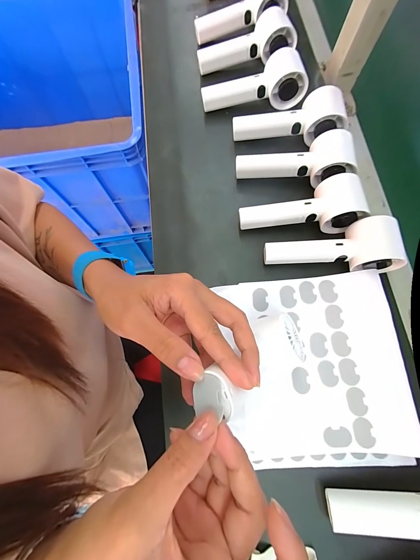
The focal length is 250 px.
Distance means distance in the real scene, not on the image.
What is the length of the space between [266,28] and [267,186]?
263 millimetres

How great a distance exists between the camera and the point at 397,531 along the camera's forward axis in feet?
0.755

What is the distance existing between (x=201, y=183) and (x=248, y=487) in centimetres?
35.8

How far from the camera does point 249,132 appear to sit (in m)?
0.367

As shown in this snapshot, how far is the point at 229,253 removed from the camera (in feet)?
1.105

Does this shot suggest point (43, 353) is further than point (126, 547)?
Yes

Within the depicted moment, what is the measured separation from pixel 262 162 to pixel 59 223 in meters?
0.267

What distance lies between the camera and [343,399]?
0.920 feet

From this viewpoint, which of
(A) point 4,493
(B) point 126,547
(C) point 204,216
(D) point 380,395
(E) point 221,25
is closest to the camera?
(B) point 126,547

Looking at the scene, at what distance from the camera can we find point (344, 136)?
324 mm

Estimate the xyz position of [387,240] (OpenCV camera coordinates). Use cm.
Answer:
(20.0, -4.5, 27.7)

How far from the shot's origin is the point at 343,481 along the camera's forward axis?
0.263m

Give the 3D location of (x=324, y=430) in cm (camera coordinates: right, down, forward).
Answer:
(12.8, 16.8, 27.6)

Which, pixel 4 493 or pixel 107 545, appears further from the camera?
pixel 4 493

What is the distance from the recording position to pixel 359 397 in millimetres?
278

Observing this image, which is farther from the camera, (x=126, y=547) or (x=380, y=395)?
(x=380, y=395)

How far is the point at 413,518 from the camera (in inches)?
8.96

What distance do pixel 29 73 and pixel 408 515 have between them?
124.6 cm

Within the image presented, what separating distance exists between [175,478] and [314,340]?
9.18 inches

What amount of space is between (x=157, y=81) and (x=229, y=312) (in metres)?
0.477

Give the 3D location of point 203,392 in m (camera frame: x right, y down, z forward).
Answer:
(-0.004, 0.069, 0.152)

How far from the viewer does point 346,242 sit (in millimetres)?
297

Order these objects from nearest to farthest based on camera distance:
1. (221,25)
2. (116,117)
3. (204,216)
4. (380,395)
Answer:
(380,395)
(204,216)
(221,25)
(116,117)
